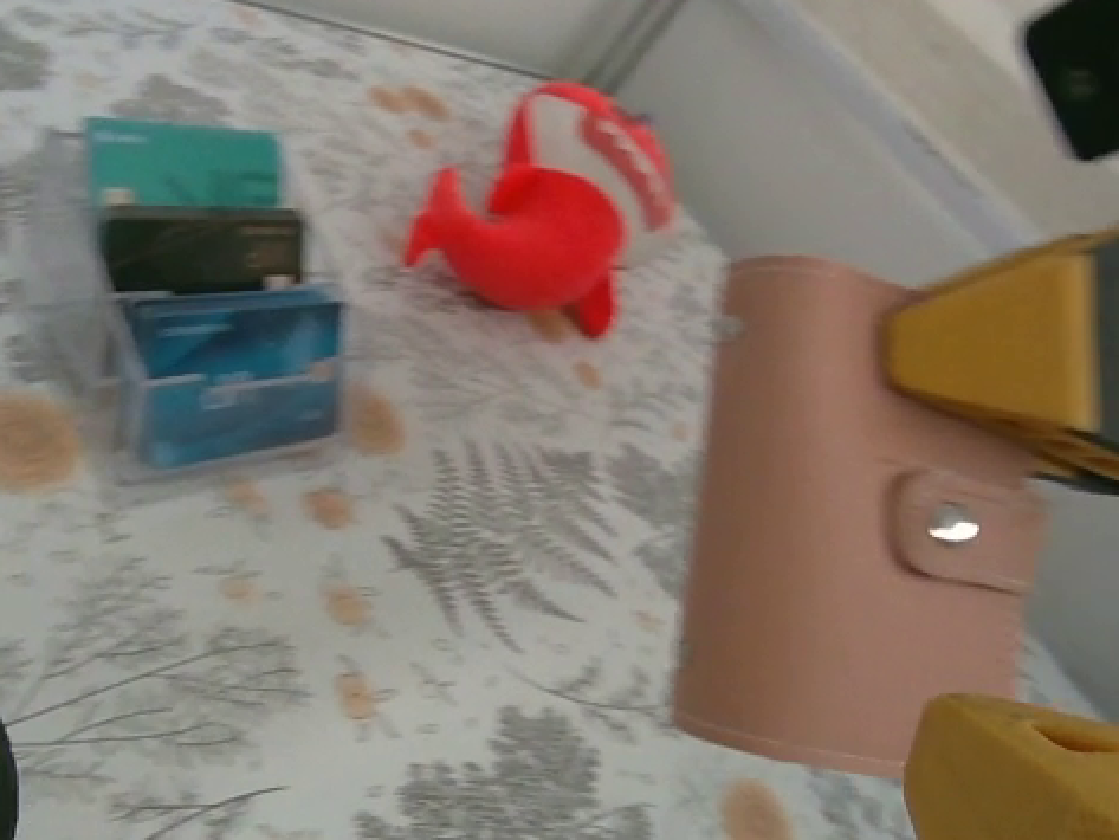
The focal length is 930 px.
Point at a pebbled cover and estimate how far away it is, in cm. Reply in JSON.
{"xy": [833, 618], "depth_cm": 18.8}
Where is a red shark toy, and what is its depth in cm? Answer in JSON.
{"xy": [580, 204], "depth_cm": 52.3}
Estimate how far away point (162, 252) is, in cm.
32.7
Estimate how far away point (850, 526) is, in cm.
19.2
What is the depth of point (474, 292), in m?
0.512
